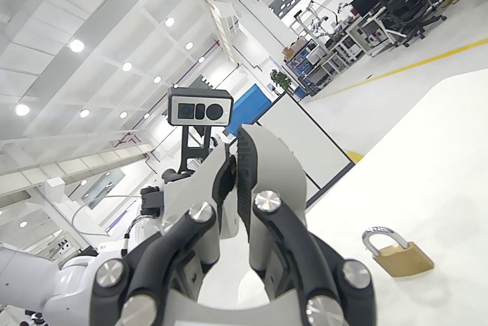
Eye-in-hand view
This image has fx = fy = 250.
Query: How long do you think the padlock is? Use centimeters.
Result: 6.3
